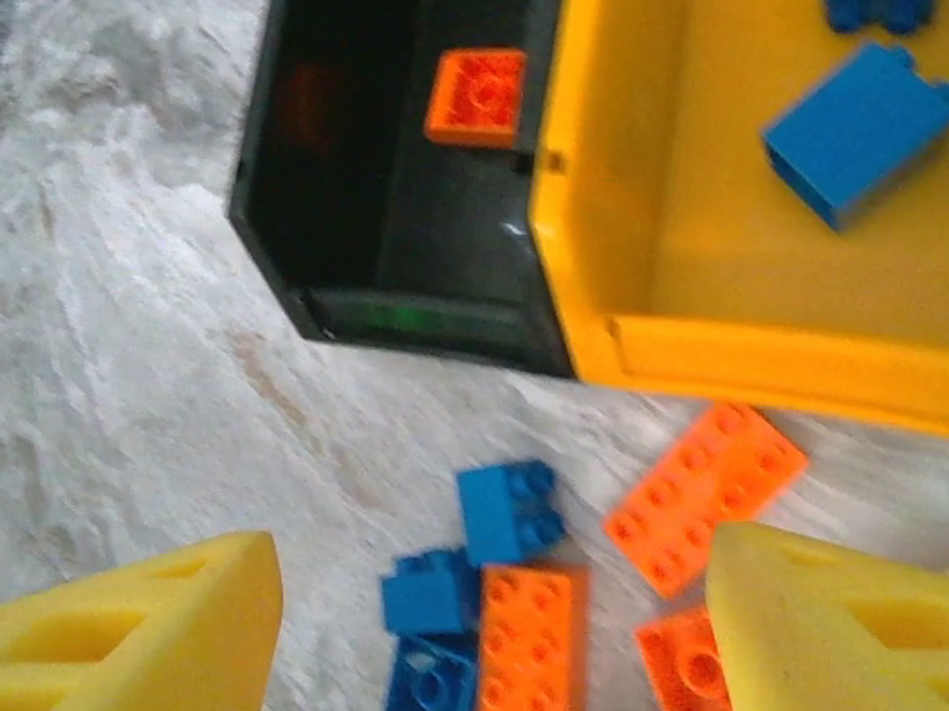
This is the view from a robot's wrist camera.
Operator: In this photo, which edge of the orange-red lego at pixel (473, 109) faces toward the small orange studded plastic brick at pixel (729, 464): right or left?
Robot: right
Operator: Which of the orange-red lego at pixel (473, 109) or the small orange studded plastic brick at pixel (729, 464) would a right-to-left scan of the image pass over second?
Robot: the orange-red lego
